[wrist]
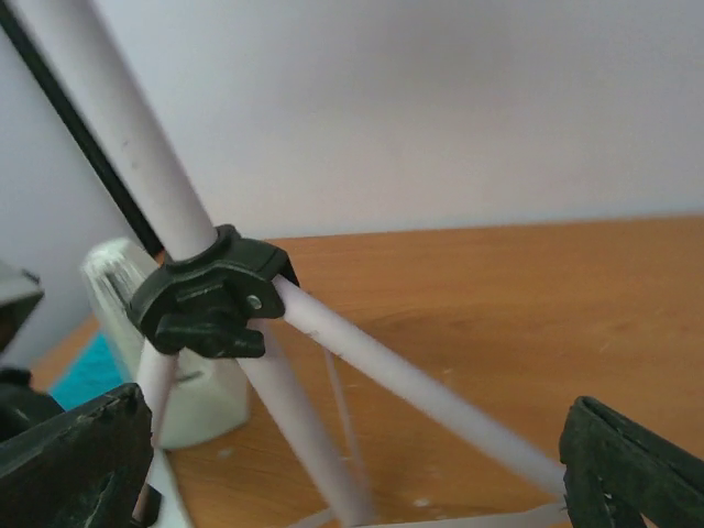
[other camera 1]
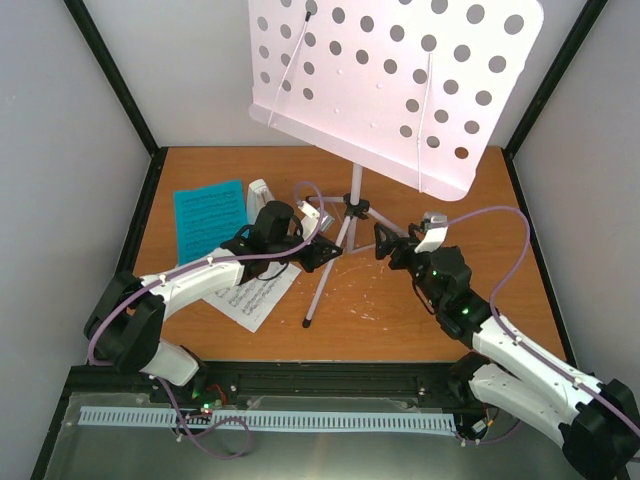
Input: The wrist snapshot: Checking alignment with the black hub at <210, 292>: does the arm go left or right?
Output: left
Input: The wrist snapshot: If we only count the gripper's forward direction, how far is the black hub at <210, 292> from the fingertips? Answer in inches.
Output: about 2.3 in
